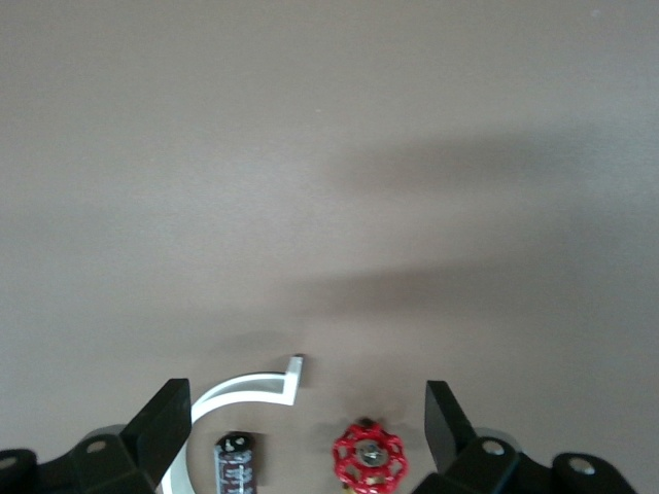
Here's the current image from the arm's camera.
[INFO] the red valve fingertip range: 13.4 cm.
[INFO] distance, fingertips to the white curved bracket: 13.1 cm.
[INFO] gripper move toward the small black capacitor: 6.0 cm to the left, 10.2 cm down and 11.3 cm forward.
